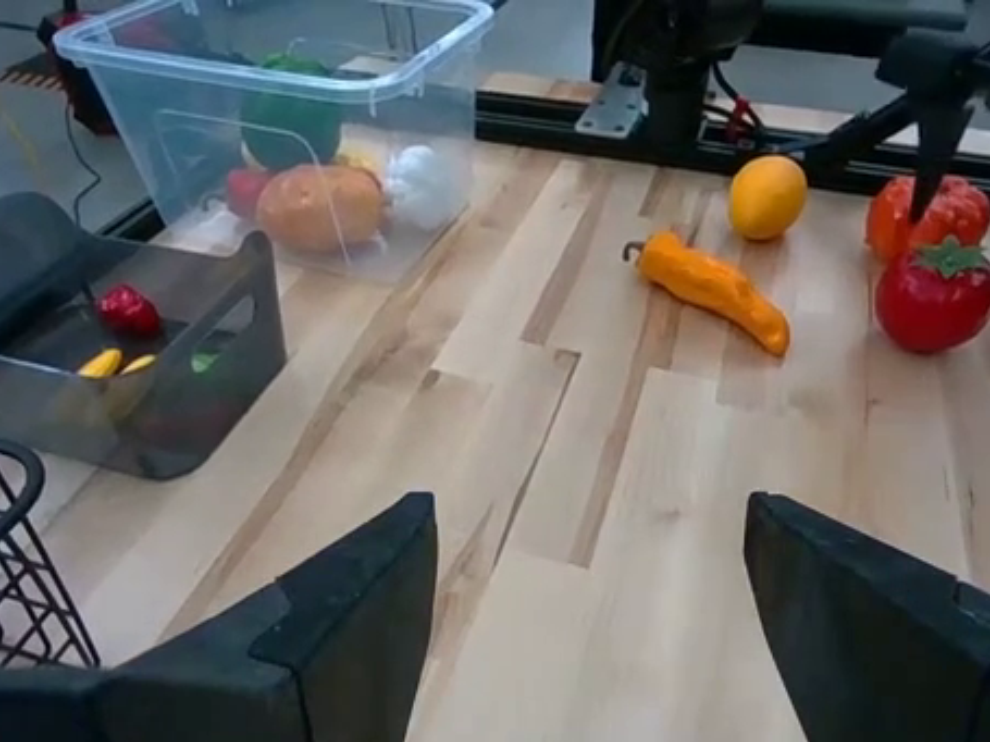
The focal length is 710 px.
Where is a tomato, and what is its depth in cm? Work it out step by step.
Location: (938, 286)
Edge pixels: (914, 250), (961, 344)
Apparent size = √((961 - 914)² + (344 - 250)²) = 105 px
Physical size ≈ 6.4 cm
Depth = focal length × physical size / apparent size = 710 × 6.4 / 105 = 43.3 cm
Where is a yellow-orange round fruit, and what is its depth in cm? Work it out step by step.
Location: (764, 205)
Edge pixels: (768, 157), (768, 238)
Apparent size = 238 - 157 = 81 px
Physical size ≈ 6.0 cm
Depth = focal length × physical size / apparent size = 710 × 6.0 / 81 = 52.6 cm
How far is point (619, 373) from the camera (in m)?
0.441
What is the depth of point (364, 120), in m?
0.417
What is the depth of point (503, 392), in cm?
42.9
